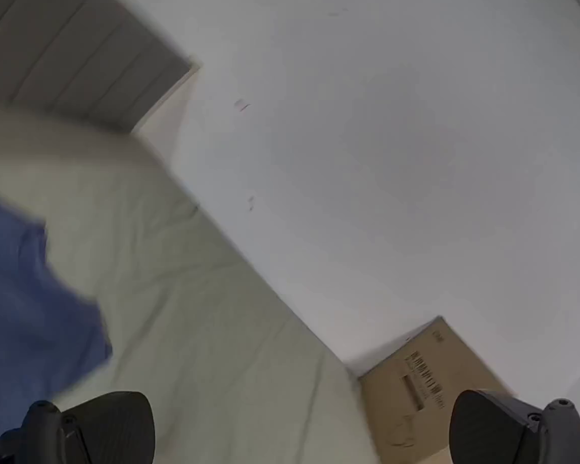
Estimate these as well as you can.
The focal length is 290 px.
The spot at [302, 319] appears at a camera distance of 1.20 m.
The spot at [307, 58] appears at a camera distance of 1.02 m.
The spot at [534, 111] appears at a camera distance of 0.97 m.
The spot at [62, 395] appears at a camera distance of 0.23 m.
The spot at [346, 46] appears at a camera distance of 1.00 m.
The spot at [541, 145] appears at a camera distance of 1.00 m.
